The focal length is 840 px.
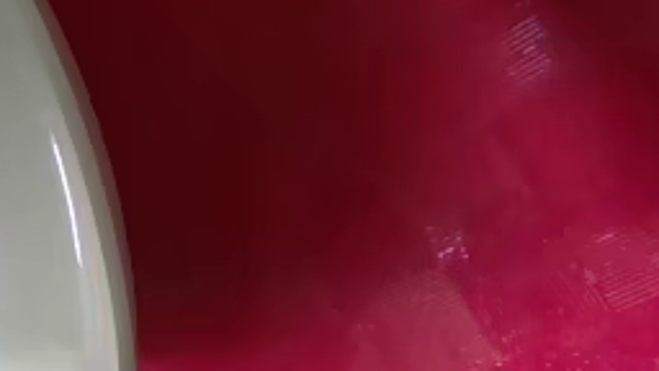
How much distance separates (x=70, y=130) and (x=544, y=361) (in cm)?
6.0

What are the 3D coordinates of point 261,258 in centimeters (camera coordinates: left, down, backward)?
(0.9, 0.9, -10.3)

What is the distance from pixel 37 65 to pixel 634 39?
0.212ft

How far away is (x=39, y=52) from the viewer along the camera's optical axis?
9.6 cm

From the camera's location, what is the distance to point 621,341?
0.101 meters

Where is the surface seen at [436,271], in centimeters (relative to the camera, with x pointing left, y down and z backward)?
(-1.1, 0.9, -10.1)

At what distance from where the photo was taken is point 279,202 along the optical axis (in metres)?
0.101

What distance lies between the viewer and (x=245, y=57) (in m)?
0.096

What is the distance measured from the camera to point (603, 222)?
97 millimetres

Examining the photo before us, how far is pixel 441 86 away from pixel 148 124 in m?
0.034

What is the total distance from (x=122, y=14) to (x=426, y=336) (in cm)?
5.2

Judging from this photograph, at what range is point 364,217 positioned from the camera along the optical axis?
100mm

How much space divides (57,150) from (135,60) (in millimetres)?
15

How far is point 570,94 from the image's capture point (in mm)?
93

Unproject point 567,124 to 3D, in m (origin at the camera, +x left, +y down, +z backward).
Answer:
(-0.024, -0.007, -0.094)

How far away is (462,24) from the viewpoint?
3.64 inches

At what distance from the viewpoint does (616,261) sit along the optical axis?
0.098 metres

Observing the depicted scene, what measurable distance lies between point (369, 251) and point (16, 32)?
0.049m
